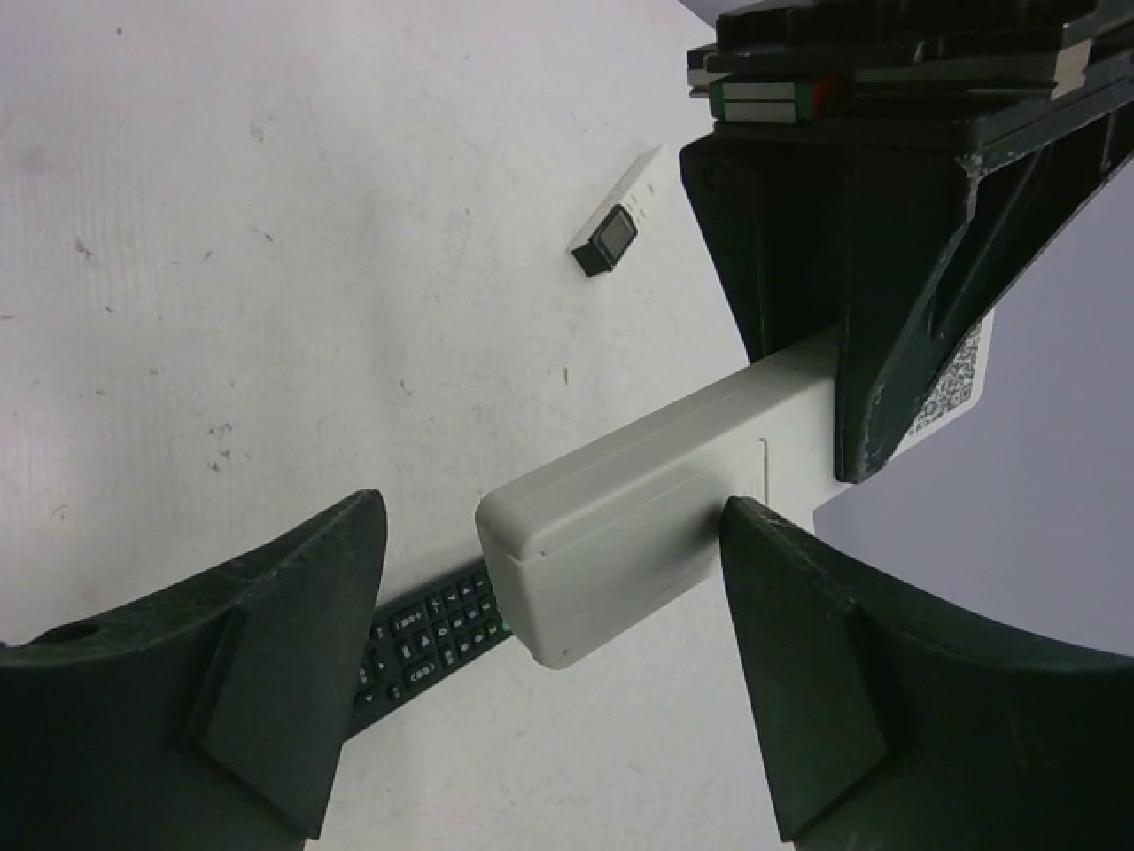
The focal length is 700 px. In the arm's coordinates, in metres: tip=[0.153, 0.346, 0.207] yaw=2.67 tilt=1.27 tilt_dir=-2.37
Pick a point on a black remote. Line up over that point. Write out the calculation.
Black remote: at (427, 633)
Spot straight below the gripper: (549, 511)
Offset right in the image ≈ 0.104 m (as if seen from straight overhead; perspective puts the point's pixel left of the landing spot)
Offset up in the image ≈ -0.031 m
Image right, in the arm's axes = (cos(yaw), sin(yaw)) = (cos(2.67), sin(2.67)) = (-0.891, 0.454)
Image up, in the arm's axes = (-sin(yaw), cos(yaw)) = (-0.454, -0.891)
Move = offset right * image right + offset up * image up = 0.104 * (-0.891, 0.454) + (-0.031) * (-0.454, -0.891) = (-0.079, 0.075) m
Target = tip + move = (0.153, 0.346) + (-0.079, 0.075) = (0.074, 0.421) m
Distance to move = sqrt((-0.079)^2 + 0.075^2) = 0.109 m
Lined up already (within 0.02 m)? 0.109 >= 0.02, so no
